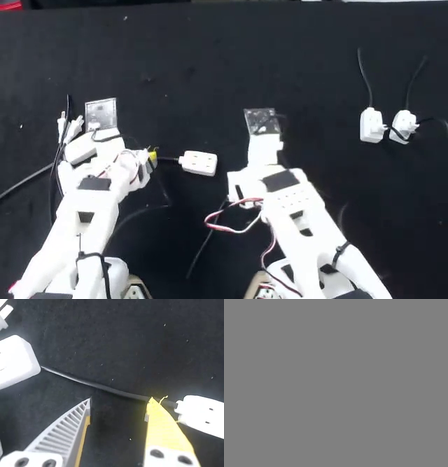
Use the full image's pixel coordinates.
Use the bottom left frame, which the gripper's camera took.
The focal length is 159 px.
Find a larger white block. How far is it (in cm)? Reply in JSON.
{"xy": [16, 362], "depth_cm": 12.2}
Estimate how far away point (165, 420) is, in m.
0.099
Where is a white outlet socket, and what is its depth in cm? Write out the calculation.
Pixel: (203, 414)
Edges: (197, 429), (207, 397)
Apparent span = sqrt((207 - 197)**2 + (429 - 397)**2) = 34 px
Actual span ~ 3.0 cm
Depth = focal length * actual span / apparent span = 159 * 3.0 / 34 = 14.0 cm
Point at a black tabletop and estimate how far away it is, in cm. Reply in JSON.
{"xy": [115, 337], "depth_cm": 15.8}
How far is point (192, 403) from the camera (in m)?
0.143
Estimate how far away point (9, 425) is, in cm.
13.5
